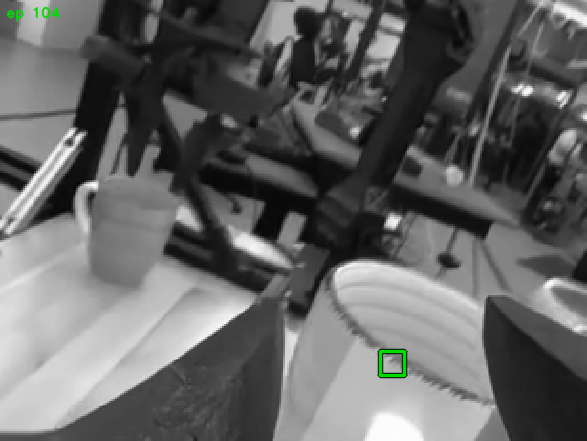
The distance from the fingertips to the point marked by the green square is 5 centimeters.
